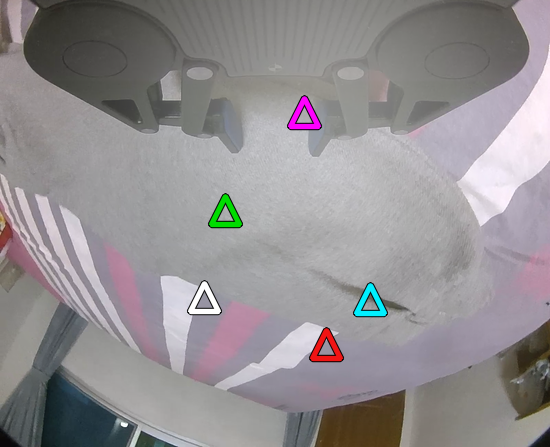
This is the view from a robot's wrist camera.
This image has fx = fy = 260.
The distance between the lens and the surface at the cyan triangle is 191 millimetres.
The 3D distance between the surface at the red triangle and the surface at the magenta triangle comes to 308 millimetres.
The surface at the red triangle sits 318 millimetres from the camera.
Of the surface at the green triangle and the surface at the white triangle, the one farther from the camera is the surface at the white triangle.
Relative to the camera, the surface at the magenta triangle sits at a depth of 139 millimetres.
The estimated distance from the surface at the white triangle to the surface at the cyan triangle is 217 millimetres.
